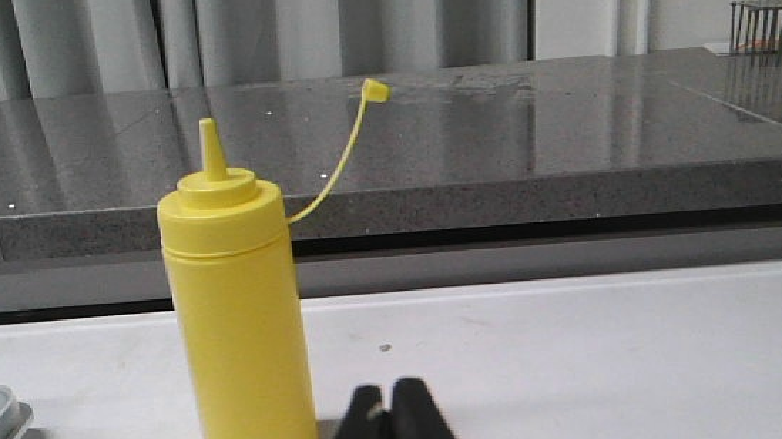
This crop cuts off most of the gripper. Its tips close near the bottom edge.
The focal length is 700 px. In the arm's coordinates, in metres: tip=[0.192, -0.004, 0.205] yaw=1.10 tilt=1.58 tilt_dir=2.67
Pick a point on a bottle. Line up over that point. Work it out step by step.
Bottle: at (227, 245)
Going straight down, the gripper lands: below the image
Offset right in the image ≈ -0.084 m
Offset up in the image ≈ 0.206 m
Image right, in the arm's axes = (cos(yaw), sin(yaw)) = (cos(1.10), sin(1.10)) = (0.454, 0.891)
Image up, in the arm's axes = (-sin(yaw), cos(yaw)) = (-0.891, 0.454)
Move = offset right * image right + offset up * image up = -0.084 * (0.454, 0.891) + 0.206 * (-0.891, 0.454) = (-0.222, 0.019) m
Target = tip + move = (0.192, -0.004) + (-0.222, 0.019) = (-0.030, 0.015) m
Length of the move = sqrt((-0.222)^2 + 0.019^2) = 0.223 m
Lined up already (within 0.02 m)? 0.223 >= 0.02, so no
